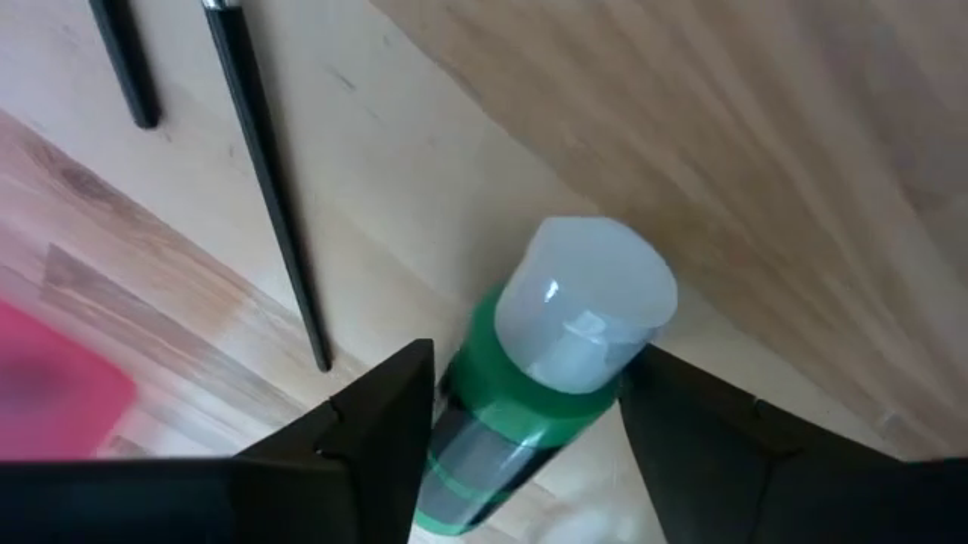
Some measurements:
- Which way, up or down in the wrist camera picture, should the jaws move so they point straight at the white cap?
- up
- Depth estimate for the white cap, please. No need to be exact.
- 3 inches
